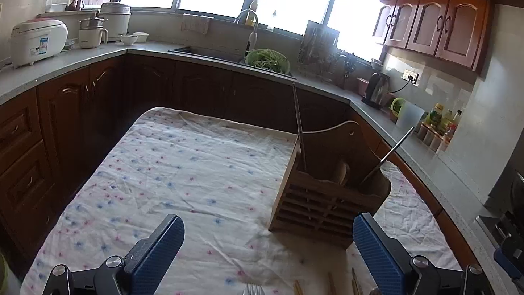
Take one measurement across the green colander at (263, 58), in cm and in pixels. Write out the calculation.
True span: about 29.9 cm
Opposite edges: (247, 54), (290, 65)
Apparent span = sqrt((290 - 247)^2 + (65 - 54)^2) = 44 px
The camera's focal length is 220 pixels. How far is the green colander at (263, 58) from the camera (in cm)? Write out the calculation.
Depth = focal length * true span / apparent span = 220 * 29.9 / 44 = 149.5 cm
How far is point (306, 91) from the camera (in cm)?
126.0
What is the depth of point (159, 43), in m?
1.401
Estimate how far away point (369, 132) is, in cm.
101.5
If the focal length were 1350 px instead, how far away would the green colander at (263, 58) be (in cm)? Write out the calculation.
Depth = focal length * true span / apparent span = 1350 * 29.9 / 44 = 917.4 cm
